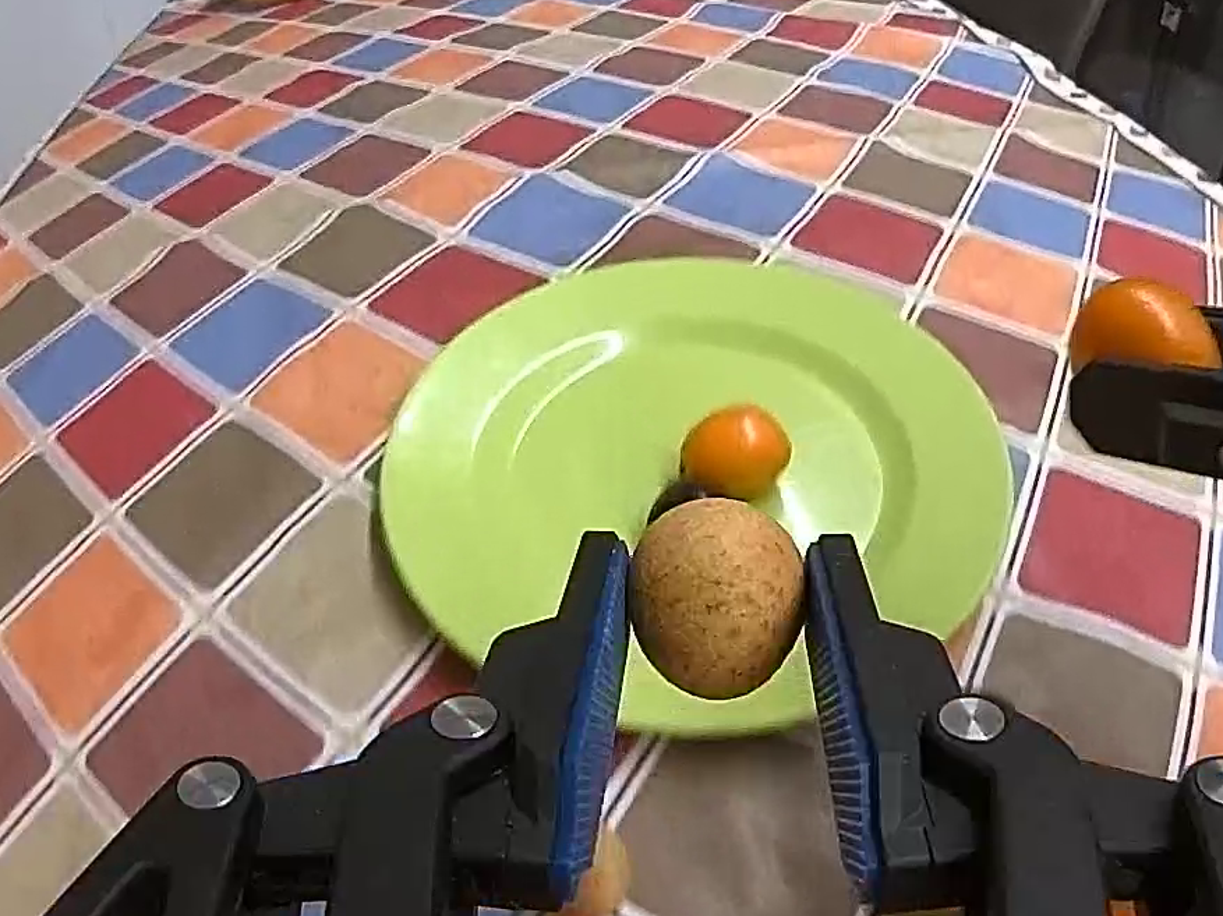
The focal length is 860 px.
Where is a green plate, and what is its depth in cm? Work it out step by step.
Location: (543, 428)
Endpoints: (383, 472), (1001, 436)
Apparent size = √((1001 - 383)² + (472 - 436)²) = 619 px
Physical size ≈ 22.2 cm
Depth = focal length · physical size / apparent size = 860 · 22.2 / 619 = 30.8 cm
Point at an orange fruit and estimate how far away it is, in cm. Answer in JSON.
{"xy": [1131, 321], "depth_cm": 15.1}
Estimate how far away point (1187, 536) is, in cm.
28.9
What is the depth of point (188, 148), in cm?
53.3
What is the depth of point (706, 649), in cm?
10.4
